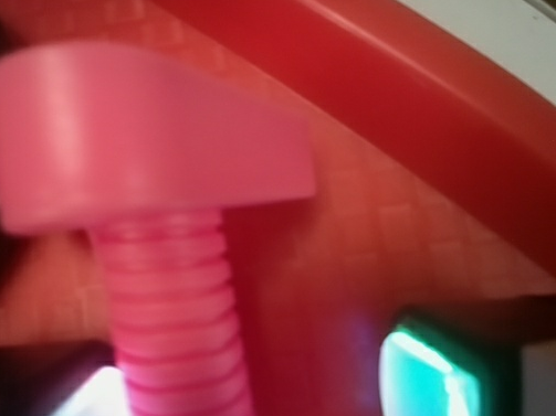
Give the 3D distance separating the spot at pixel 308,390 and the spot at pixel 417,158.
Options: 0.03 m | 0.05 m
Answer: 0.05 m
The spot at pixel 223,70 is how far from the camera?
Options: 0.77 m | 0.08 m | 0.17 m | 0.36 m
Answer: 0.08 m
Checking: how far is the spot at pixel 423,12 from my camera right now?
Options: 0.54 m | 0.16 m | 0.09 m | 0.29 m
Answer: 0.09 m
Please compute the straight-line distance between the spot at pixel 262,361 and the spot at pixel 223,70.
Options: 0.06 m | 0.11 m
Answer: 0.06 m
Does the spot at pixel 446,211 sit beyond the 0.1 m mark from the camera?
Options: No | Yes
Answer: No
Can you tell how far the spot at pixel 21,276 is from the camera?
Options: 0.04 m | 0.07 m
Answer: 0.07 m
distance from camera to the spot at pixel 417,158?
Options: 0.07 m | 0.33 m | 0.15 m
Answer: 0.07 m
